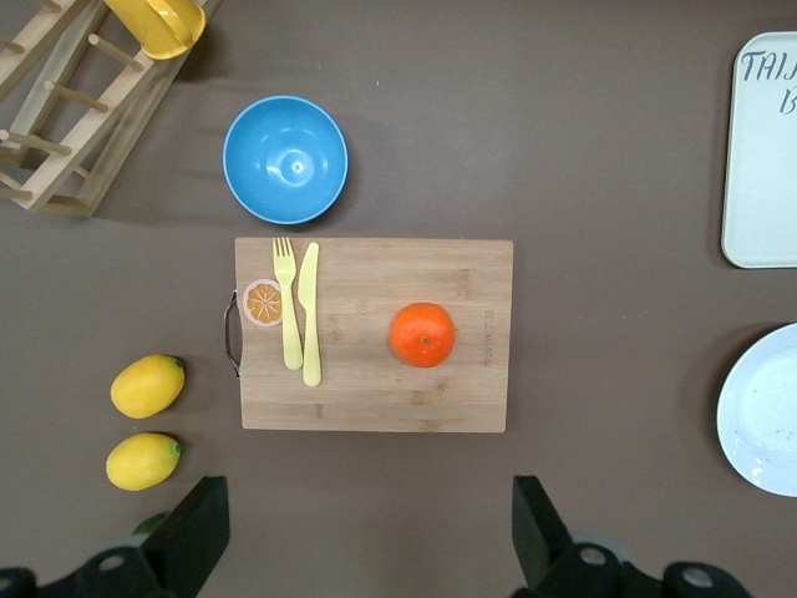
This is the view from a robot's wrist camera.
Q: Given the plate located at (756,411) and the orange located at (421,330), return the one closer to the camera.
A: the orange
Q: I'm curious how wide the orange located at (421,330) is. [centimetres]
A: 7.1 centimetres
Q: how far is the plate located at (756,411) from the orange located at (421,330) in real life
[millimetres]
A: 447 millimetres
